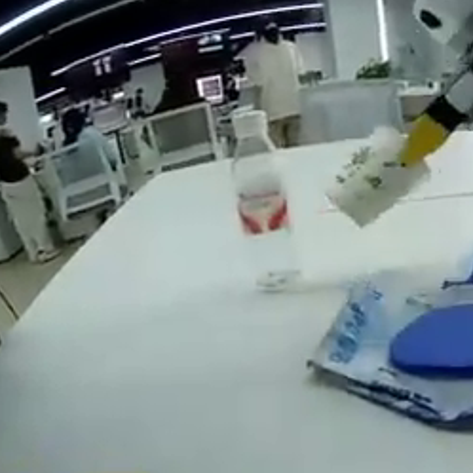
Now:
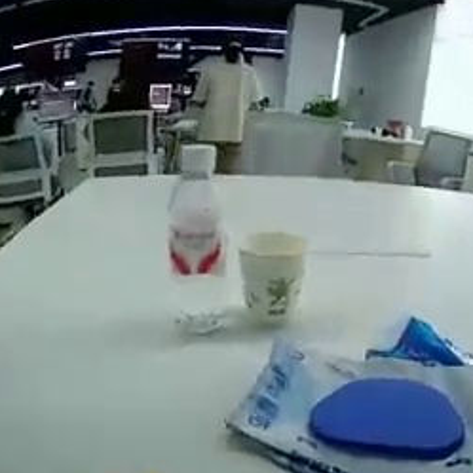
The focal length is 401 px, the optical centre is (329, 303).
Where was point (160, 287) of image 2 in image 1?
[235, 253]
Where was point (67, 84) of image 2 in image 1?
[116, 96]
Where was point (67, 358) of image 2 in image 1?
[152, 329]
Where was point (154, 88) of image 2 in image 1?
[203, 81]
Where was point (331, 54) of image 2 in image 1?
[372, 17]
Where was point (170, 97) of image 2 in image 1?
[221, 88]
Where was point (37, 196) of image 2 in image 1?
[107, 200]
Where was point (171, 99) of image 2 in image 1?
[223, 89]
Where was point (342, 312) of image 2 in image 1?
[416, 252]
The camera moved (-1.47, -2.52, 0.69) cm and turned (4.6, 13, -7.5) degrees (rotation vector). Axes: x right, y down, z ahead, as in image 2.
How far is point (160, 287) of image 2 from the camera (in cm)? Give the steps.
In image 1: (235, 253)
Lens distortion: too large to triangulate
Depth by eye: about 45.6 cm
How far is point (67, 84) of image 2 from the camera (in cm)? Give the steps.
In image 1: (116, 96)
Lens distortion: too large to triangulate
Depth by eye: about 271.5 cm
